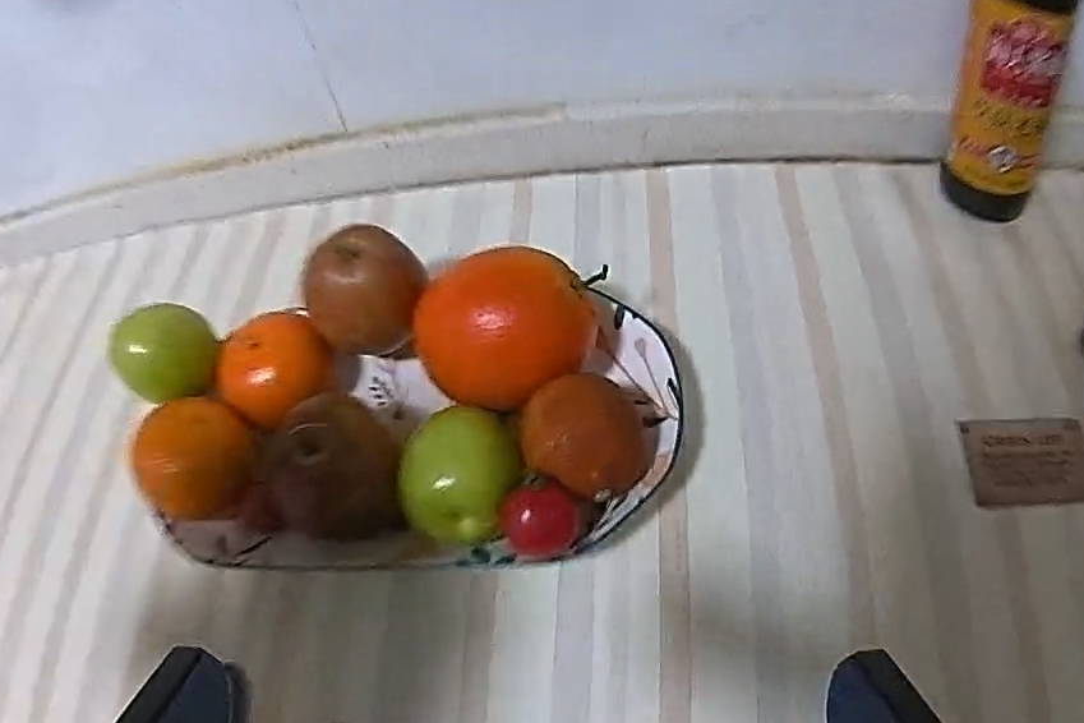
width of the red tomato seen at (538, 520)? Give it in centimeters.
Around 3.2 cm.
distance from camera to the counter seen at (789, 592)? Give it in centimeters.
Around 32.0 cm.
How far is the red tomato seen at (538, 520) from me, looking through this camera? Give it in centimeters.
Around 30.6 cm.
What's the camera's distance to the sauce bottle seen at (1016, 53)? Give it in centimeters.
Around 31.6 cm.
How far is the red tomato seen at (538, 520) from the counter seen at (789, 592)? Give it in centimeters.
Around 11.2 cm.
